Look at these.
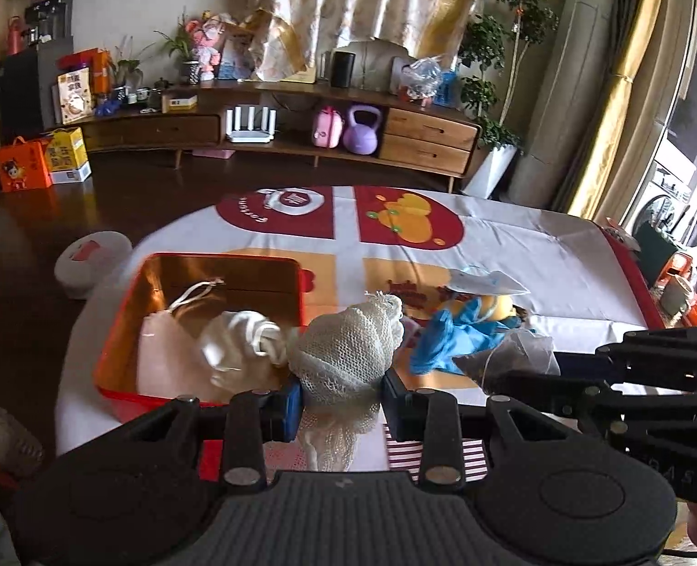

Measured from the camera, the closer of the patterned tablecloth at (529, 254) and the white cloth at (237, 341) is the white cloth.
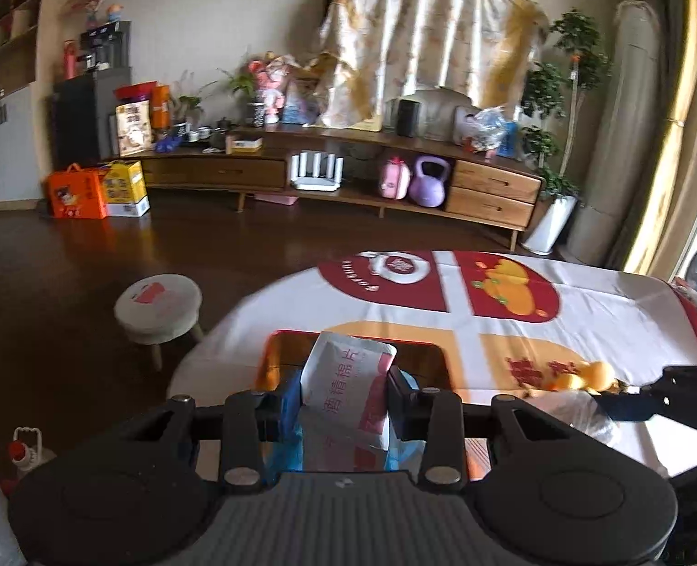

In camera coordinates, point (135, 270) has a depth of 132.4 cm.
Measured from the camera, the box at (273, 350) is 34.3 cm away.
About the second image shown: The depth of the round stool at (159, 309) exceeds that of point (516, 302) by 32.4 cm.
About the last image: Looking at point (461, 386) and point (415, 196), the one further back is point (415, 196).
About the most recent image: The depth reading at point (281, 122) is 176.6 cm.
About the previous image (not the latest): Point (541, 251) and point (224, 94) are 168.1 cm apart.
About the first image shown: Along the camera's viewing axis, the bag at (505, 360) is 15.2 cm out.
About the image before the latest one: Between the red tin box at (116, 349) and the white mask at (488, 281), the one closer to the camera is the red tin box.
